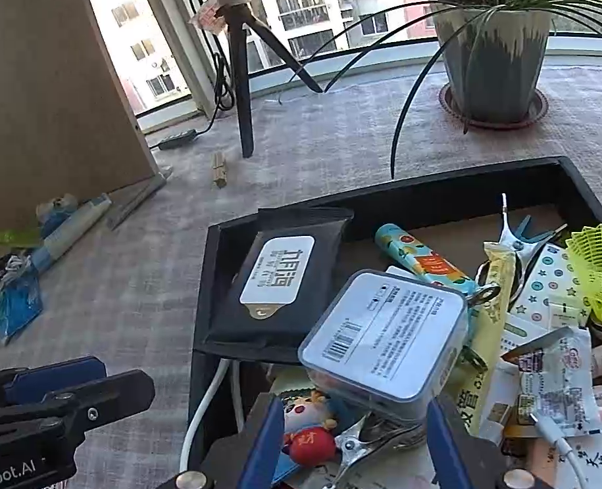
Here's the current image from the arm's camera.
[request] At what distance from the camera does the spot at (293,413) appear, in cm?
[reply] 19.0
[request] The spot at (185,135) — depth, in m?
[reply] 0.556
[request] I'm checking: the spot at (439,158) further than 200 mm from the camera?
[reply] Yes.
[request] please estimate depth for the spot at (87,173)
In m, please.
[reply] 0.534
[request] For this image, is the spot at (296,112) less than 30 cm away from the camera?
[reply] No.
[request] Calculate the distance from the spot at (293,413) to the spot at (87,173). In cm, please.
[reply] 50.3
